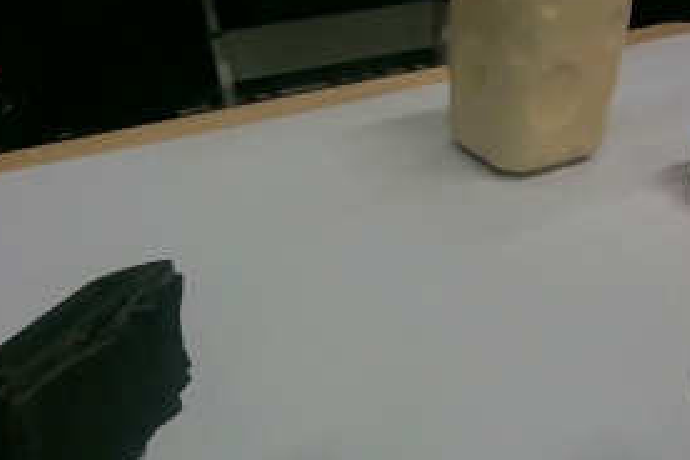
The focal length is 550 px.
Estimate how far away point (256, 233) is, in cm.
29.8
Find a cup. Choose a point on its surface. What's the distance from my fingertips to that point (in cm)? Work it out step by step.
Where the fingertips would meet: pixel (438, 301), depth ≈ 11.4 cm
Cup: pixel (538, 13), depth ≈ 27.5 cm
Ahead = object depth − fingertip depth = 27.5 − 11.4 = 16.1 cm
Right of the fingertips ≈ 6.5 cm
Down from the fingertips ≈ -13.6 cm
Distance = √(ahead² + right² + down²) = √(16.1² + 6.5² + (-13.6)²) = 22.1 cm
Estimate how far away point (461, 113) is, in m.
0.35
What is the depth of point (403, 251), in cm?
27.9
